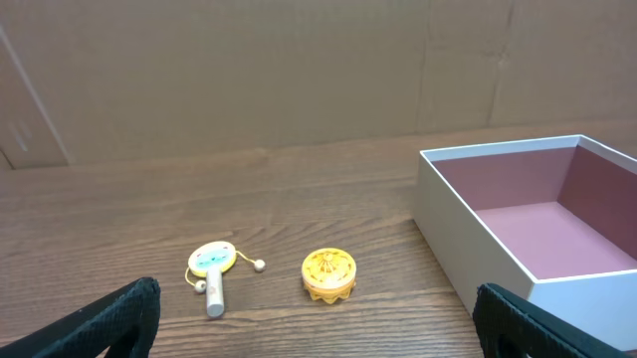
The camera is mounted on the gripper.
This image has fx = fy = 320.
**Compute the distance along the gripper's forward axis from the finger tips to the round yellow toy at pixel [328, 268].
(A) 35.3 cm
(B) 7.8 cm
(C) 16.6 cm
(D) 75.1 cm**
(C) 16.6 cm

**Determine the left-right offset of the round yellow toy at pixel [328, 268] from the fingertips. Answer in cm.**
Right by 1.0 cm.

